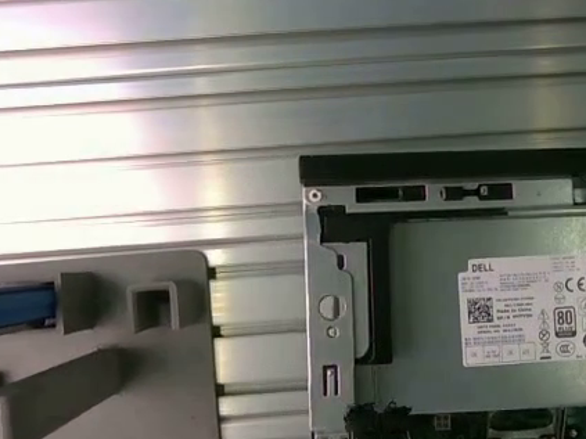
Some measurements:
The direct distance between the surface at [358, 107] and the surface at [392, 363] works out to 21.5 cm.
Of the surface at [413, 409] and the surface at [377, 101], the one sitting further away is the surface at [377, 101].
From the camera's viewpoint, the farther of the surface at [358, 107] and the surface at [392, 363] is the surface at [358, 107].
